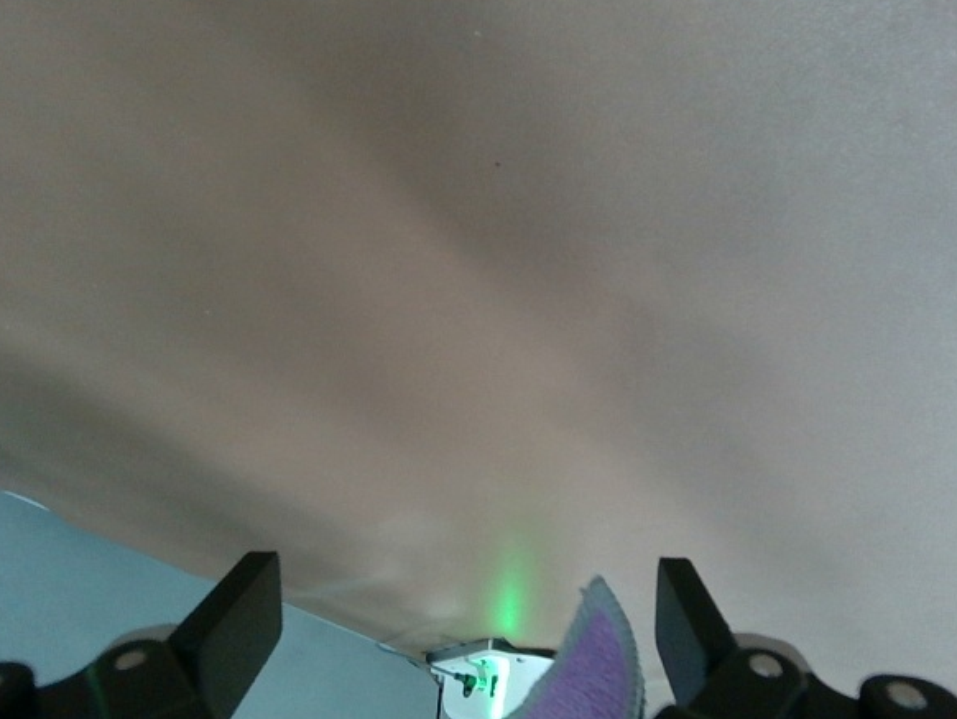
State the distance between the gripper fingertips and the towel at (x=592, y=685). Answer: It's 1.7 inches.
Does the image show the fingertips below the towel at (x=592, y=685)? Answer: No.
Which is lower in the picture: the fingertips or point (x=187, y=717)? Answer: In the picture, point (x=187, y=717) appears lower than the fingertips.
